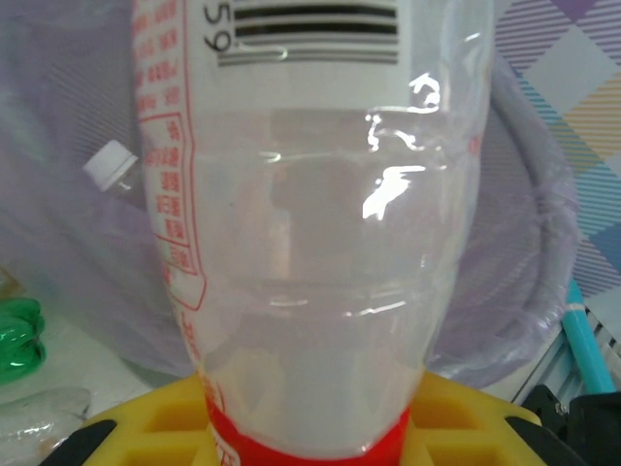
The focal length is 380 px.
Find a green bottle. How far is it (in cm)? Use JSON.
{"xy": [19, 340], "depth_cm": 28.3}
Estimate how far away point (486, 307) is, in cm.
17.6
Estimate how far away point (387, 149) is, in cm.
5.3
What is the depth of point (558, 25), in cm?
53.2
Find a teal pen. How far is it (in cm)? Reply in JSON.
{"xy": [592, 340], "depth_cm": 54.9}
